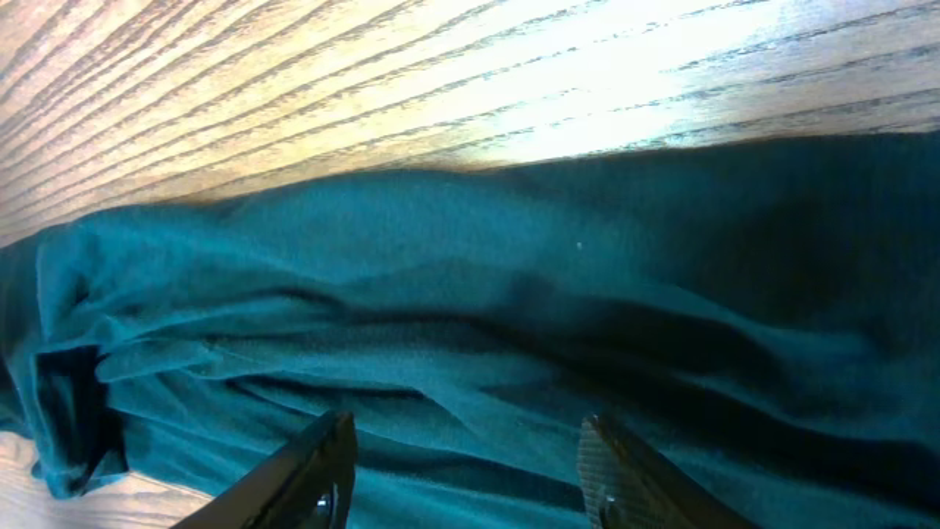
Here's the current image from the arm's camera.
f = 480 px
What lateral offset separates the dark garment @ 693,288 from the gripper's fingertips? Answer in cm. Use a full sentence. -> To be in line with the dark garment @ 693,288, the fingertips should slide 5.8 centimetres right.
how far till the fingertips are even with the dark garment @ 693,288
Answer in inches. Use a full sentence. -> The fingertips would draw even with the dark garment @ 693,288 after a forward move of 1.4 inches.
